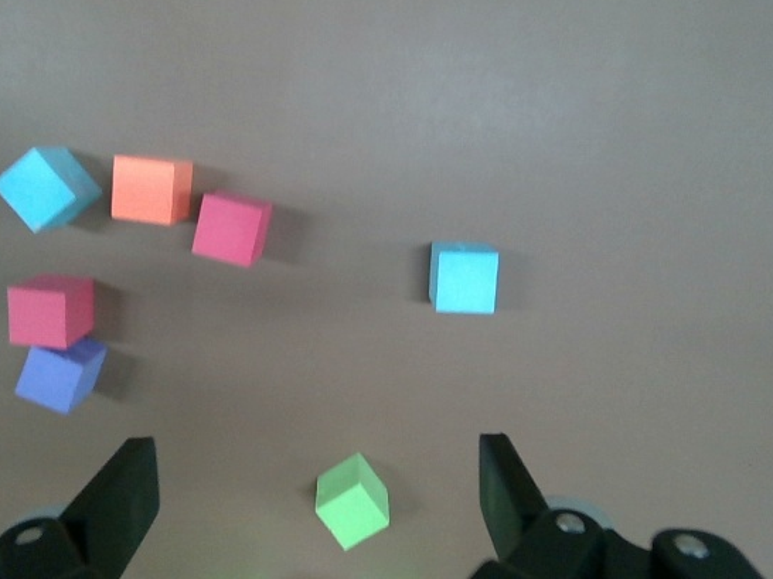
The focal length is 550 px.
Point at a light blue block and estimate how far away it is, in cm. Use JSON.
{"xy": [48, 188], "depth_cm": 53.2}
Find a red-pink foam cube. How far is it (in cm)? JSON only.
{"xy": [51, 306], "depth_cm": 55.2}
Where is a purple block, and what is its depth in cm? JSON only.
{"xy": [58, 380], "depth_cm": 57.0}
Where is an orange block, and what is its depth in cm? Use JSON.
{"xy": [152, 188], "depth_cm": 52.6}
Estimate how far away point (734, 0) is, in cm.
54.1
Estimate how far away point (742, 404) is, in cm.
62.2
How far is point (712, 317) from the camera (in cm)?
60.3
